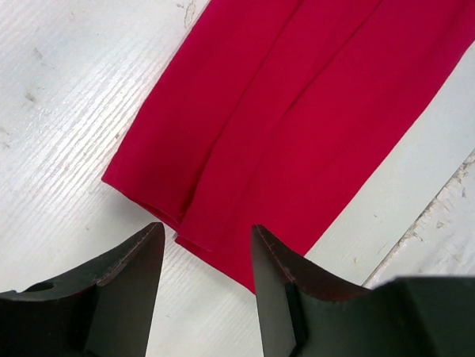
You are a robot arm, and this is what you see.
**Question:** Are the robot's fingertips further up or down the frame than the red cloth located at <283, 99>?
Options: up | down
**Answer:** down

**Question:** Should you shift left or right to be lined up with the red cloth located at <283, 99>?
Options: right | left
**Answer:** right

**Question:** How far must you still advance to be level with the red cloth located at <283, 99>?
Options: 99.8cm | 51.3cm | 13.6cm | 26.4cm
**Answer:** 13.6cm

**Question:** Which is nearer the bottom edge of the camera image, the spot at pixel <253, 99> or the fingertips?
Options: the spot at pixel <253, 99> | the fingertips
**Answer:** the fingertips

